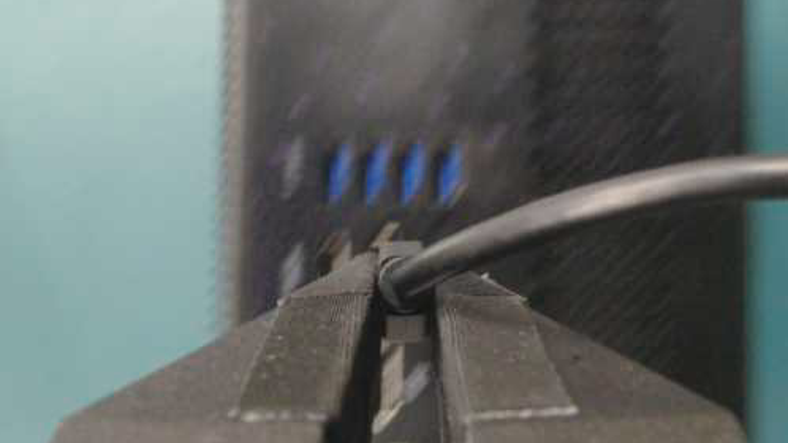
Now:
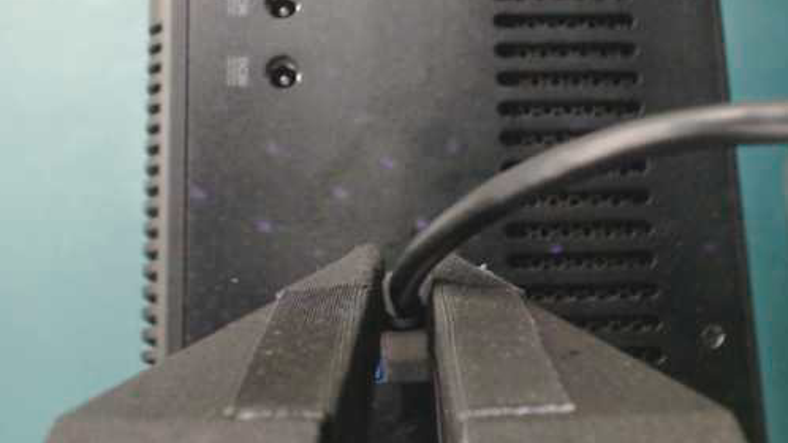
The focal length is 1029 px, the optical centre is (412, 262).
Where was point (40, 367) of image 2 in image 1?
[130, 232]
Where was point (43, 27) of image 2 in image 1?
out of view
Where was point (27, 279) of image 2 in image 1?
[120, 153]
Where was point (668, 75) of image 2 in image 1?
out of view
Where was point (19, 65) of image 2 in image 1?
out of view
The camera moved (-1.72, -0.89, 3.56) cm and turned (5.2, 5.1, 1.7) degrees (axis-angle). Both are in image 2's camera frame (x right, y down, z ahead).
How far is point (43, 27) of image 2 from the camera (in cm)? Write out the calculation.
Same point in image 1: out of view, so can't triangulate
Depth: about 38.4 cm
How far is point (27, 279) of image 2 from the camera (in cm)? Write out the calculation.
Same point in image 1: (120, 153)
Lens distortion: small
Corrected for the turn = (120, 153) rotated by (-5.2, -5.1, -1.7) degrees = (18, 255)
Disparity in y = 255 - 279 = -24 px
Pixels from centre = 255 - 262 = -7 px
Depth = (focal length * move down - pixels from centre * move ahead) / disparity = (1029 * (-0.89) - (-7) * 3.56) / (-24) = (-915.81 - (-24.92)) / (-24) = -890.89 / (-24) = 37.1 cm
